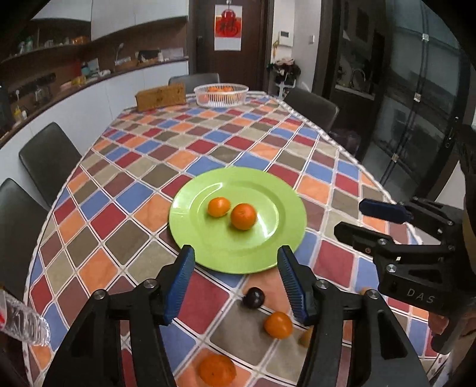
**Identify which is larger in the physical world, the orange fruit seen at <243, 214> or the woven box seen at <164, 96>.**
woven box

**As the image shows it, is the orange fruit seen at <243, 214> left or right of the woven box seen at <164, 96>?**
right

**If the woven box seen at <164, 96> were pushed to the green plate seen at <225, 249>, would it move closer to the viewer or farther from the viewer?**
closer

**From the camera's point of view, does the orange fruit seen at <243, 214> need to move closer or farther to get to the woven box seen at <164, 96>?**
farther

